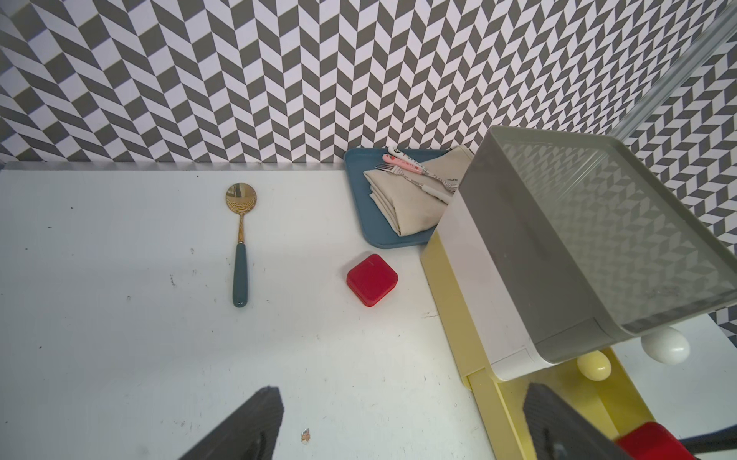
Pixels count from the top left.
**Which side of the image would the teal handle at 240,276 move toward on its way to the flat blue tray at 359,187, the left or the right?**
right

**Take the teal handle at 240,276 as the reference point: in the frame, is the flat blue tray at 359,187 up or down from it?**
up

